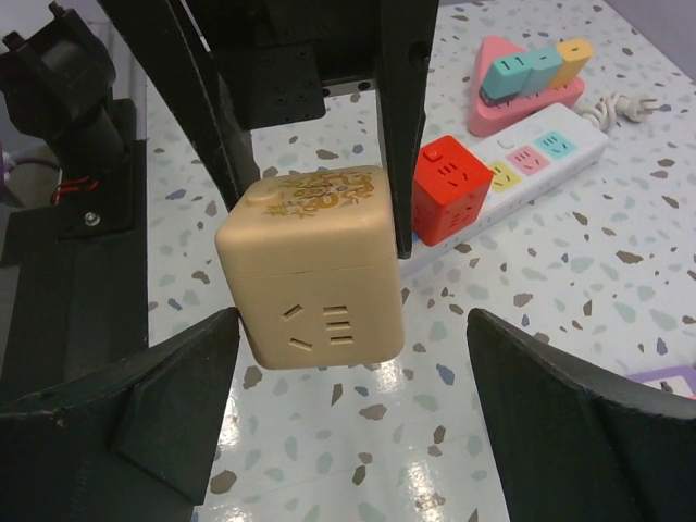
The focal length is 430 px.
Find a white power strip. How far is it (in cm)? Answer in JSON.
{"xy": [547, 147], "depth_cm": 44.6}
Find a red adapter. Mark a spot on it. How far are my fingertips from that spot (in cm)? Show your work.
Where the fingertips would meet: pixel (352, 319), depth ~ 14.9 cm
Red adapter: pixel (450, 179), depth ~ 34.1 cm
Forward = object depth - fingertip depth = 34.1 - 14.9 = 19.2 cm
Right of the fingertips ~ 7.7 cm
Down from the fingertips ~ -8.8 cm
Distance = sqrt(forward**2 + right**2 + down**2) = sqrt(19.2**2 + 7.7**2 + (-8.8)**2) = 22.5 cm
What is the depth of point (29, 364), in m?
0.340
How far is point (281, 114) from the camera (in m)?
0.208
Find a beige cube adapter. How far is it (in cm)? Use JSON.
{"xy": [306, 244], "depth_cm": 12.8}
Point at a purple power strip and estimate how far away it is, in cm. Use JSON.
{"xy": [678, 380], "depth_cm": 31.4}
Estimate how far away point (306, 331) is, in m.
0.145
